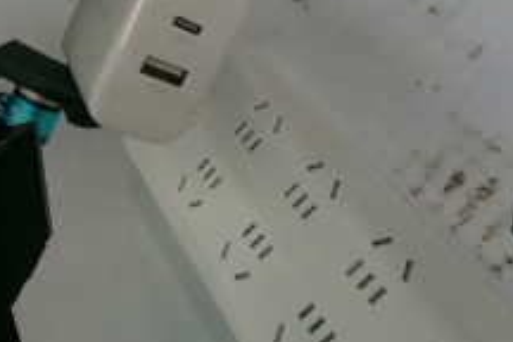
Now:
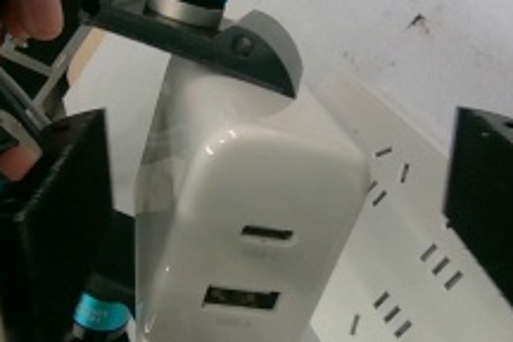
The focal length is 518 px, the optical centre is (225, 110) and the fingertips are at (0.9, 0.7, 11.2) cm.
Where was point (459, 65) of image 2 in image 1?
[329, 39]
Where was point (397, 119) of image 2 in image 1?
[275, 79]
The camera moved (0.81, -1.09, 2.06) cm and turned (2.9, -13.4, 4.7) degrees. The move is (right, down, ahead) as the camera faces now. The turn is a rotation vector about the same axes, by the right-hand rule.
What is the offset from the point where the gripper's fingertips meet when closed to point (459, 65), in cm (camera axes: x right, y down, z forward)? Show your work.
Match in image 1: (329, 39)
Lens distortion: small
With the camera's turn undone = (329, 39) rotated by (-2.9, 13.4, -4.7) degrees = (457, 47)
Parallax in y = 47 − 65 = -18 px
Pixels from centre = 47 − 110 = -63 px
Depth = (focal length × move down − pixels from centre × move ahead) / parallax = (518 × (-1.09) − (-63) × 2.06) / (-18) = (-564.62 − (-129.78)) / (-18) = -434.84 / (-18) = 24.2 cm
Right of the camera = (x − centre x) × depth / focal length = (459 − 225) × 24.2 / 518 = 10.9 cm
Down from the camera = (y − centre y) × depth / focal length = (65 − 110) × 24.2 / 518 = -2.1 cm
Offset = (right, down, depth) − fingertips = (10.9, -2.1, 24.2) − (0.9, 0.7, 11.2) = (10.0, -2.8, 13.0) cm
Would closing now pinch that exact spot? no
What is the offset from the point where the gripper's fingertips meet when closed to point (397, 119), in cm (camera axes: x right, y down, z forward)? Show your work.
Match in image 1: (275, 79)
Lens distortion: small
With the camera's turn undone = (275, 79) rotated by (-2.9, 13.4, -4.7) degrees = (400, 95)
Parallax in y = 95 − 119 = -24 px
Pixels from centre = 95 − 110 = -15 px
Depth = (focal length × move down − pixels from centre × move ahead) / parallax = (518 × (-1.09) − (-15) × 2.06) / (-24) = (-564.62 − (-30.9)) / (-24) = -533.72 / (-24) = 22.2 cm
Right of the camera = (x − centre x) × depth / focal length = (397 − 225) × 22.2 / 518 = 7.4 cm
Down from the camera = (y − centre y) × depth / focal length = (119 − 110) × 22.2 / 518 = 0.4 cm
Offset = (right, down, depth) − fingertips = (7.4, 0.4, 22.2) − (0.9, 0.7, 11.2) = (6.5, -0.3, 11.0) cm
Would closing now pinch that exact spot? no
